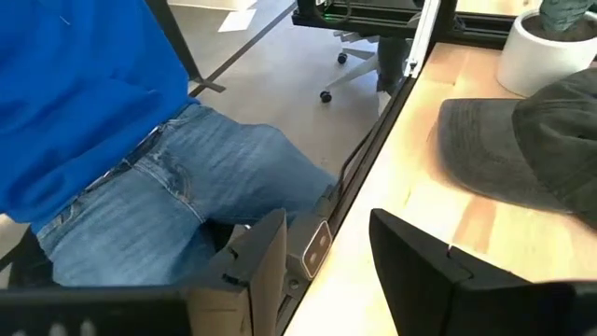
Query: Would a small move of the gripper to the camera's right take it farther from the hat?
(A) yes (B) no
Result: B
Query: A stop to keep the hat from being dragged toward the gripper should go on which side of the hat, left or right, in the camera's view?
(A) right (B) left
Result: B
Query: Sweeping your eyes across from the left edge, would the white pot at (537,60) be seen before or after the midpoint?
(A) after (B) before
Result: A
